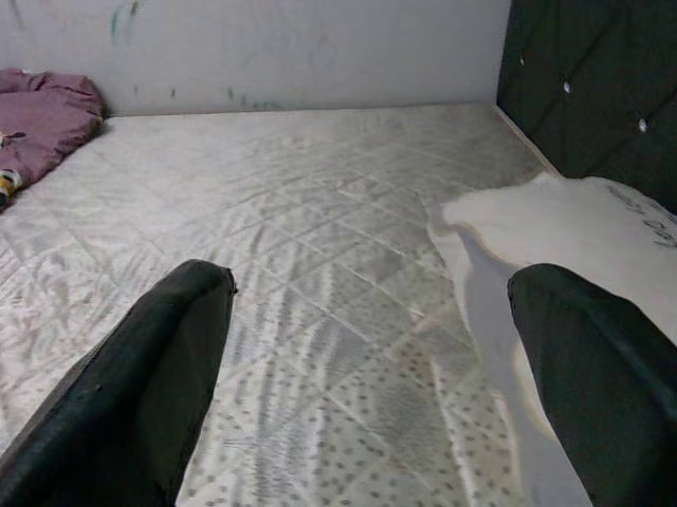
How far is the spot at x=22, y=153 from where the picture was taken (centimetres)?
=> approx. 107.2 centimeters
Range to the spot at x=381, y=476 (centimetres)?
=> approx. 44.2 centimeters
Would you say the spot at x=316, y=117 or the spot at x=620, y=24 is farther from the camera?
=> the spot at x=316, y=117
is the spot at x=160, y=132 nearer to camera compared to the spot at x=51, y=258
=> no
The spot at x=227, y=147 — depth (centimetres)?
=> approx. 113.7 centimeters
